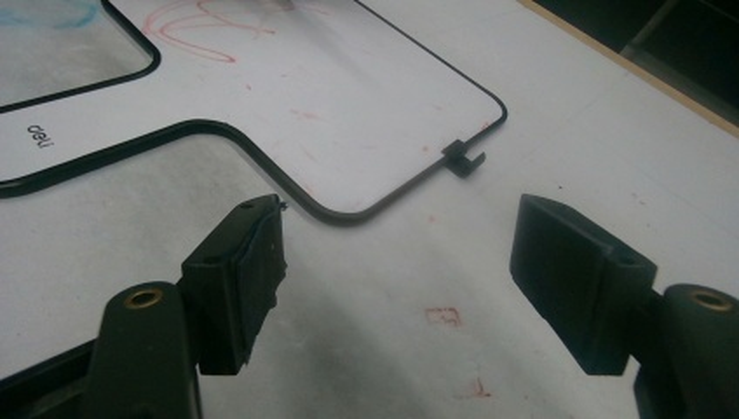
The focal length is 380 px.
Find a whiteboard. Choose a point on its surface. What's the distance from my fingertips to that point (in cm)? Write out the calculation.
Where the fingertips would meet: at (398, 238), depth: about 11.2 cm
Whiteboard: at (293, 77), depth: about 20.4 cm
Forward = object depth - fingertip depth = 20.4 - 11.2 = 9.2 cm
Right of the fingertips: about -4.9 cm
Down from the fingertips: about -8.0 cm
Distance = sqrt(forward^2 + right^2 + down^2) = sqrt(9.2^2 + (-4.9)^2 + (-8.0)^2) = 13.1 cm
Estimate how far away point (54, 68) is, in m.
0.169
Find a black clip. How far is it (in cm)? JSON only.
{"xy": [461, 164], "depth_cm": 19.6}
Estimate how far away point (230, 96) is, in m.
0.181
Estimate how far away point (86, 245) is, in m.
0.125
